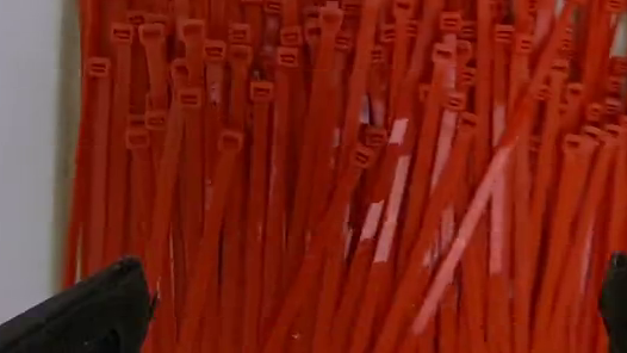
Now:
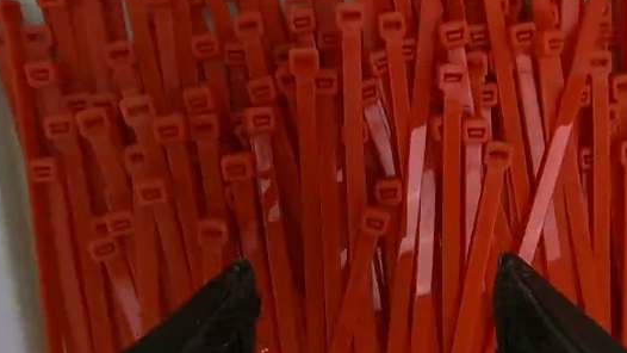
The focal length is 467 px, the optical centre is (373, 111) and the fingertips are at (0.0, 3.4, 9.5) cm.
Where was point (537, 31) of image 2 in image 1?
[514, 33]
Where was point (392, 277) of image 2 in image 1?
[367, 205]
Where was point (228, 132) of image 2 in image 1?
[257, 63]
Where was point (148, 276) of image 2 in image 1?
[168, 167]
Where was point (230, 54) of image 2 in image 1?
[269, 4]
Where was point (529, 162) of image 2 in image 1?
[491, 134]
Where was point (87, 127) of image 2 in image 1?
[145, 37]
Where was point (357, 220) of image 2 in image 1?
[348, 152]
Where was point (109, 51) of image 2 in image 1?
out of view
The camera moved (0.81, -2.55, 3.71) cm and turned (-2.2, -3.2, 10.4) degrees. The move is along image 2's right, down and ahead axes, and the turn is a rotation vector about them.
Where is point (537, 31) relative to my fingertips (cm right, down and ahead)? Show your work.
Same point in image 1: (514, 33)
Lens distortion: small
With the camera's turn undone = (514, 33) rotated by (2.2, 3.2, -10.4) degrees = (526, -14)
Shift in y = -14 - 31 = -45 px
Pixels from centre = -14 - 111 = -125 px
Depth = (focal length × move down - pixels from centre × move ahead) / shift = (467 × (-2.55) - (-125) × 3.71) / (-45) = (-1190.85 - (-463.75)) / (-45) = -727.1 / (-45) = 16.2 cm
Right of the camera = (x - centre x) × depth / focal length = (537 - 373) × 16.2 / 467 = 5.7 cm
Down from the camera = (y - centre y) × depth / focal length = (31 - 111) × 16.2 / 467 = -2.8 cm
Offset = (right, down, depth) - fingertips = (5.7, -2.8, 16.2) - (0.0, 3.4, 9.5) = (5.7, -6.2, 6.7) cm
Between the fingers? no
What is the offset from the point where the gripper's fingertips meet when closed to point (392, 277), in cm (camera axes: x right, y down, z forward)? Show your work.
Same point in image 1: (367, 205)
Lens distortion: small
With the camera's turn undone = (367, 205) rotated by (2.2, 3.2, -10.4) degrees = (408, 184)
Shift in y = 184 - 277 = -93 px
Pixels from centre = 184 - 111 = 73 px
Depth = (focal length × move down - pixels from centre × move ahead) / shift = (467 × (-2.55) - 73 × 3.71) / (-93) = (-1190.85 - 270.83) / (-93) = -1461.68 / (-93) = 15.7 cm
Right of the camera = (x - centre x) × depth / focal length = (392 - 373) × 15.7 / 467 = 0.6 cm
Down from the camera = (y - centre y) × depth / focal length = (277 - 111) × 15.7 / 467 = 5.6 cm
Offset = (right, down, depth) - fingertips = (0.6, 5.6, 15.7) - (0.0, 3.4, 9.5) = (0.6, 2.2, 6.2) cm
Between the fingers? no
